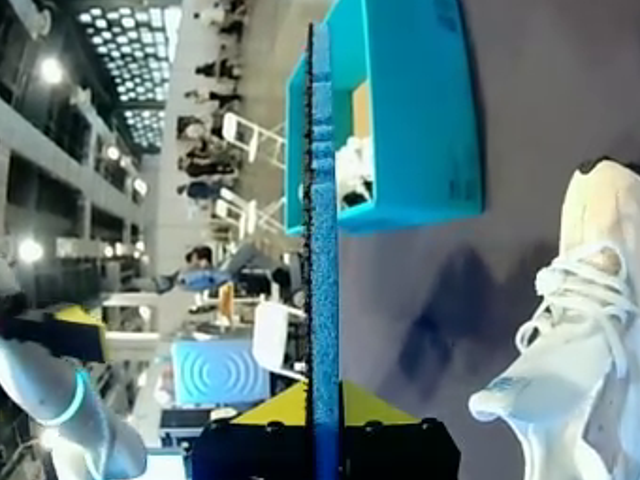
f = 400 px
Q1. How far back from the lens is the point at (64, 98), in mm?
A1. 6003

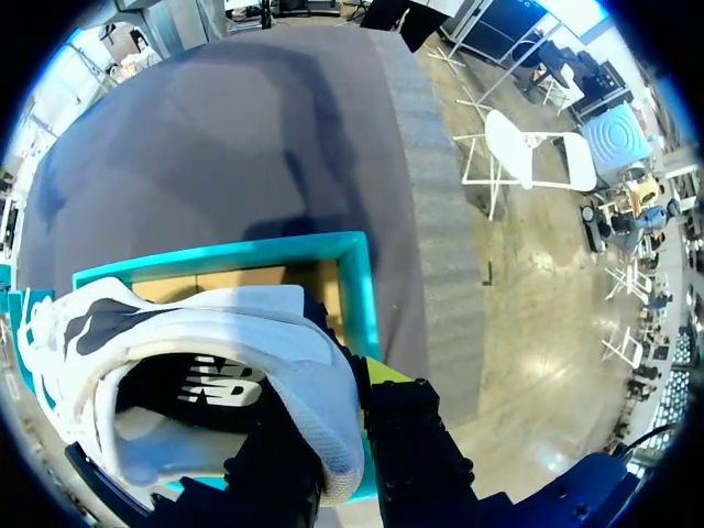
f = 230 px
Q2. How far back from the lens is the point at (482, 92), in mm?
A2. 1419

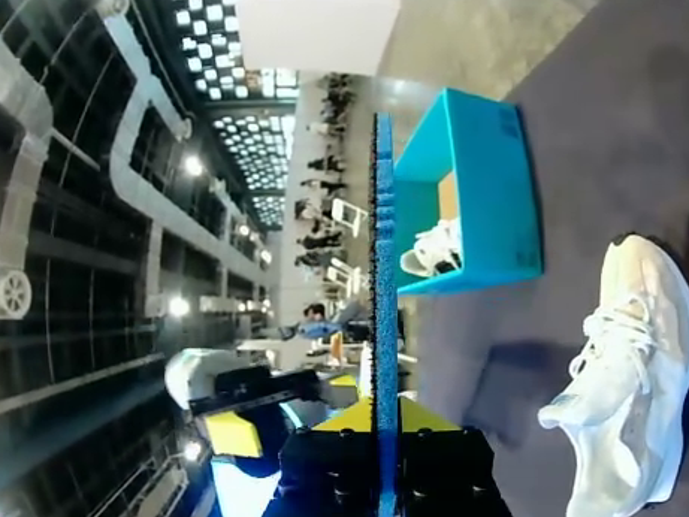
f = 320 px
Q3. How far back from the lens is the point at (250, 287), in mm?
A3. 7522

